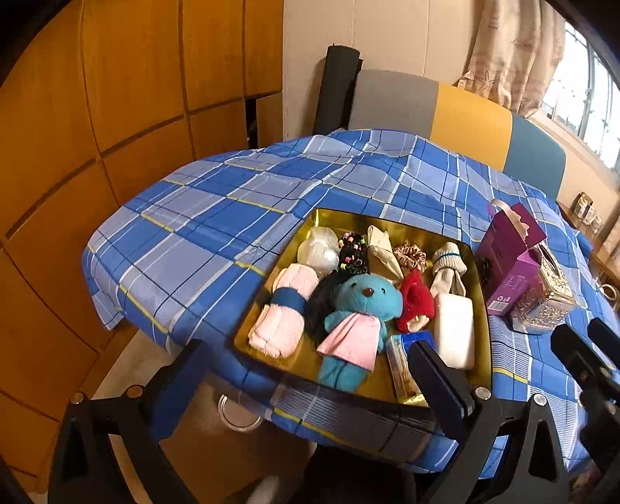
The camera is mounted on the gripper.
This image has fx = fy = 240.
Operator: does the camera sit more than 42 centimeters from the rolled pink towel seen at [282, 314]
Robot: no
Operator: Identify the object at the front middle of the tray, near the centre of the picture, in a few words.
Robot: A teal stuffed toy
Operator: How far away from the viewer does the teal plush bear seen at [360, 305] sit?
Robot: ~24.5 centimeters
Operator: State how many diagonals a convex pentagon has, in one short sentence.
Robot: A convex pentagon has five diagonals.
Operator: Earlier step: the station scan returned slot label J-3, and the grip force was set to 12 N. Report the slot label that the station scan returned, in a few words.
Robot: Slot label J-3
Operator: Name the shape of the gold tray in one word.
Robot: Rectangular
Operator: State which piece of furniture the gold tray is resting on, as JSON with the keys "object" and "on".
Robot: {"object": "gold tray", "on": "bed"}
